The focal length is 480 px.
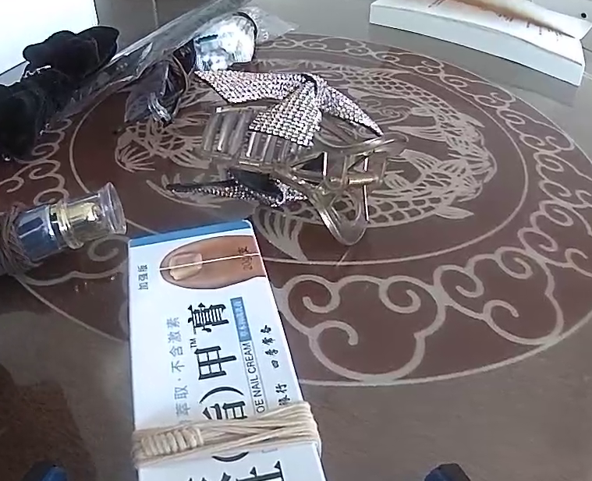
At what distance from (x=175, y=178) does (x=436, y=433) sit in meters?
0.159

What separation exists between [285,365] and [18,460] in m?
0.085

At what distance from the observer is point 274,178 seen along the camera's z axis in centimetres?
16.9

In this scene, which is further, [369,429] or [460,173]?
[460,173]

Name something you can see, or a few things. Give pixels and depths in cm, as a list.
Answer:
- white box (476, 13): 42.3 cm

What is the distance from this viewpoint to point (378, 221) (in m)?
0.198

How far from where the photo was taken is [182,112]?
27.5 cm

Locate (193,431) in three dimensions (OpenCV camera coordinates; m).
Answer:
(-0.022, 0.042, 0.098)

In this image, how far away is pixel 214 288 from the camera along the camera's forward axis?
0.134 m

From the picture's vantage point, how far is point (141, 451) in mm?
94

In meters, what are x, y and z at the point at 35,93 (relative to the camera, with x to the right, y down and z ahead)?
(-0.141, -0.089, 0.233)

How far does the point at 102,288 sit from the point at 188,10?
0.429 metres

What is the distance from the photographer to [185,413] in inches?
4.09

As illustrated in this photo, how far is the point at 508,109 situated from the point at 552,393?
0.225m

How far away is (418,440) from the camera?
125mm

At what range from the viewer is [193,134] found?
0.830ft

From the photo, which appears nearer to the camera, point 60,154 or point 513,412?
point 513,412

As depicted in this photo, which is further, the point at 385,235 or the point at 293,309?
the point at 385,235
